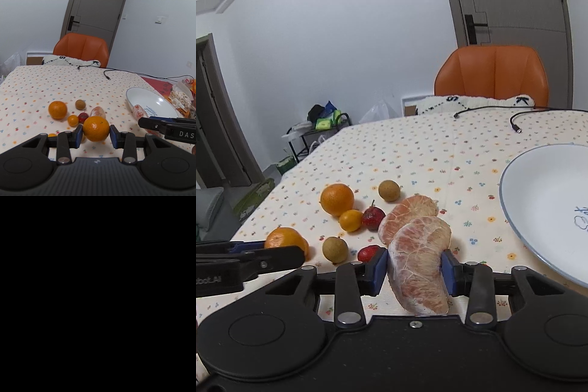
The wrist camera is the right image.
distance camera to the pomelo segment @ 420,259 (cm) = 11.7
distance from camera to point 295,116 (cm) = 207.0
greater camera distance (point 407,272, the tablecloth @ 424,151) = tablecloth @ 424,151
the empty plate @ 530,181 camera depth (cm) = 20.7
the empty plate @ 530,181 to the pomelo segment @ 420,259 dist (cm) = 16.7
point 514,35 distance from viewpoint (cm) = 111.2
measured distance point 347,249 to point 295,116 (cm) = 226.7
